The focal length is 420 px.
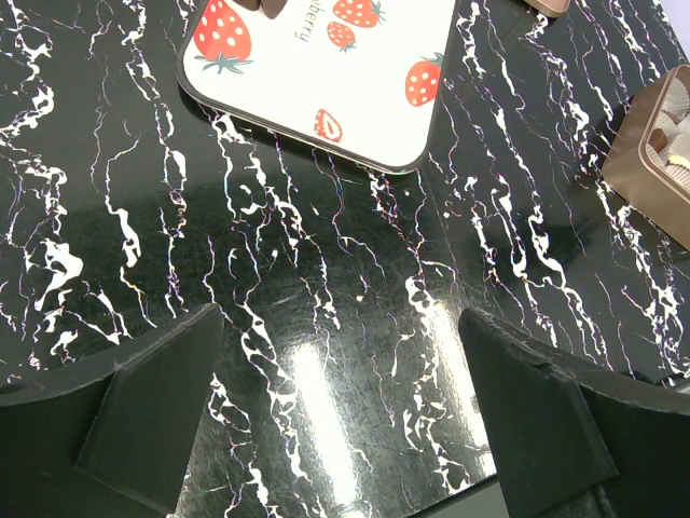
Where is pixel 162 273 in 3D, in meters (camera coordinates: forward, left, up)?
(0.361, 0.159, -0.009)

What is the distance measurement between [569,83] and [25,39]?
0.617m

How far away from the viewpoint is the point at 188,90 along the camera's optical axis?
0.393 meters

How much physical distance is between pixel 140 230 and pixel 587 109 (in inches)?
22.10

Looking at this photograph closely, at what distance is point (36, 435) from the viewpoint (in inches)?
2.38

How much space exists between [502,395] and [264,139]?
0.365m

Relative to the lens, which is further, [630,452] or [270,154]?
[270,154]

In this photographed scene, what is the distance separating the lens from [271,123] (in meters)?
0.410

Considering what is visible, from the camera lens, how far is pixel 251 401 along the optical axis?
356mm

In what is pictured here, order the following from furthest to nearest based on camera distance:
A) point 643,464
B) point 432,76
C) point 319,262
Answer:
1. point 432,76
2. point 319,262
3. point 643,464

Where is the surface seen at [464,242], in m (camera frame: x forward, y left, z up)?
(0.451, -0.126, 0.022)

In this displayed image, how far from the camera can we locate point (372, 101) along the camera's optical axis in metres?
0.457

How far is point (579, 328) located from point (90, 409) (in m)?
0.498

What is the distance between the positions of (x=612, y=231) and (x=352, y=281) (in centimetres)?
34.4

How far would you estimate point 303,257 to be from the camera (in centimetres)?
39.9

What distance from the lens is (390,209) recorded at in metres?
0.436

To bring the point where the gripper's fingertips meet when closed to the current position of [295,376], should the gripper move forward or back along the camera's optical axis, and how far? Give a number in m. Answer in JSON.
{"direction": "forward", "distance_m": 0.221}

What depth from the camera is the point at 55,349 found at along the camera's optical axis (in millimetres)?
326

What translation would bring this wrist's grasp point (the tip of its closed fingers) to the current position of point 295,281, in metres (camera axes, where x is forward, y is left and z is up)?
(0.242, 0.045, 0.003)

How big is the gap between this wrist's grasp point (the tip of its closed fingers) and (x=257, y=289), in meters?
0.244

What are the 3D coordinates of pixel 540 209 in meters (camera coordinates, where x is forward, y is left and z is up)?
(0.490, -0.227, 0.062)

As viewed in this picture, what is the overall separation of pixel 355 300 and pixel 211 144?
0.666 ft

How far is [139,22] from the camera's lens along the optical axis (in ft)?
1.352

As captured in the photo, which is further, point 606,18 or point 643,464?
point 606,18

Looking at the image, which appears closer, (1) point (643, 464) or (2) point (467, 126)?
(1) point (643, 464)

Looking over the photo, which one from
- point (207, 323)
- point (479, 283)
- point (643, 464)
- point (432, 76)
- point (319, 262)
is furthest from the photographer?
point (432, 76)

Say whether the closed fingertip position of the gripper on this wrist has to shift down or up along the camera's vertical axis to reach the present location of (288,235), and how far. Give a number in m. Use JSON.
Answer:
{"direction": "up", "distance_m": 0.045}
